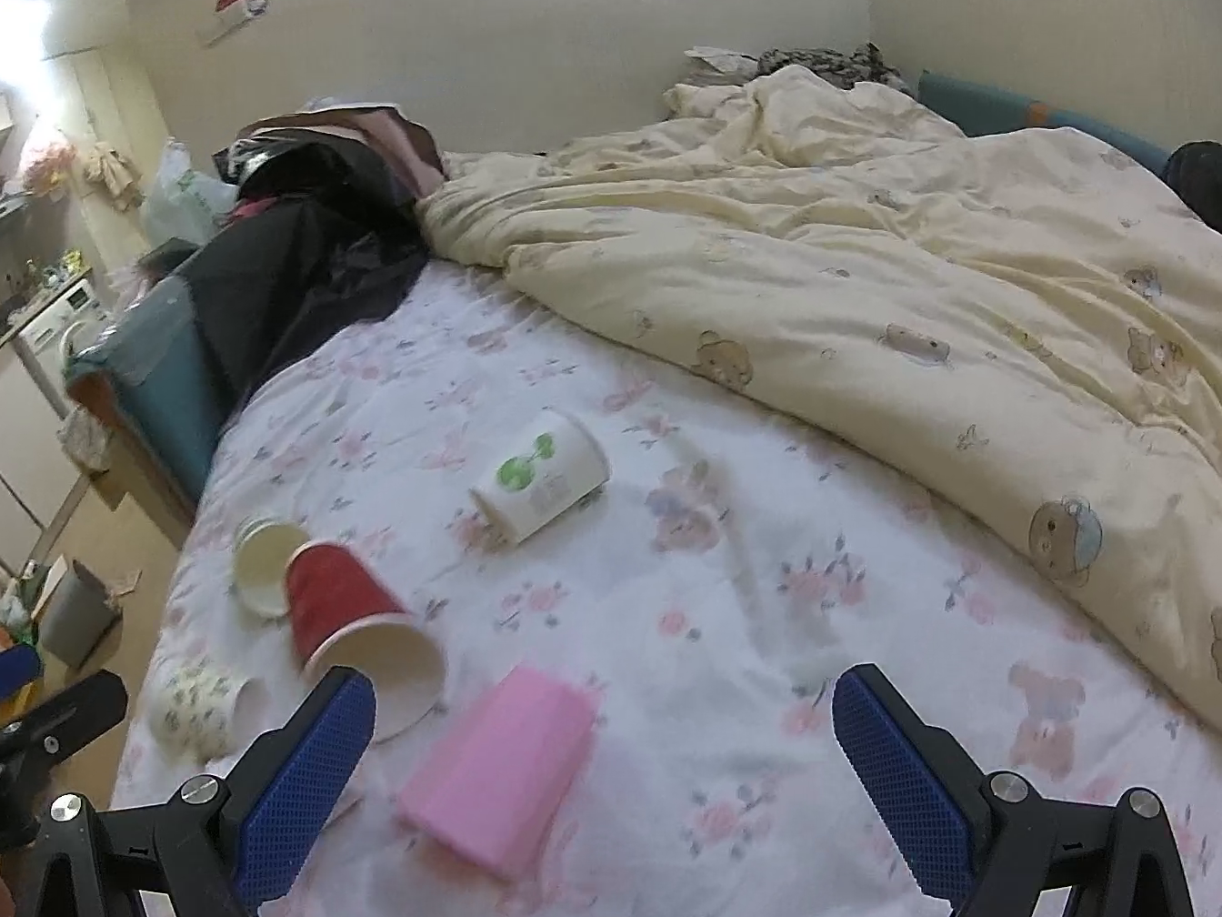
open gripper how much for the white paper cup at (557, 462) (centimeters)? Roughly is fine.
6

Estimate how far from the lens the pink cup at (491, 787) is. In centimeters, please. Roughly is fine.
22

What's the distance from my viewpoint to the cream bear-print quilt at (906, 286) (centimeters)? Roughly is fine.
41

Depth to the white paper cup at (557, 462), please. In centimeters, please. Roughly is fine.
37

